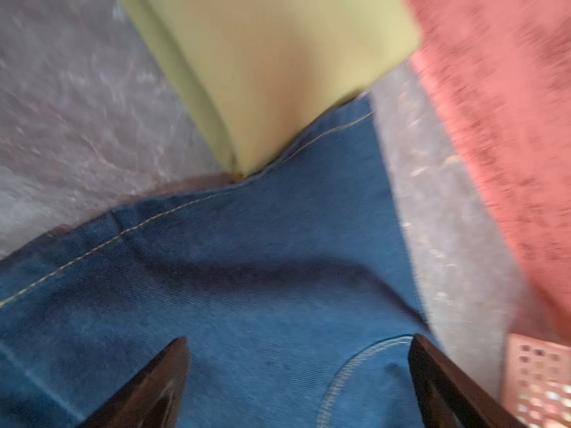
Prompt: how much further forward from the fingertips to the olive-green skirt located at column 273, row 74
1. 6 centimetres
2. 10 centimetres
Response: 2

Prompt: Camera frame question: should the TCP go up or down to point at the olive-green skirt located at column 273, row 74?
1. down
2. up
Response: 2

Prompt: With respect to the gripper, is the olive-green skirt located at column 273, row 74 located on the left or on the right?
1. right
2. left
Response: 2

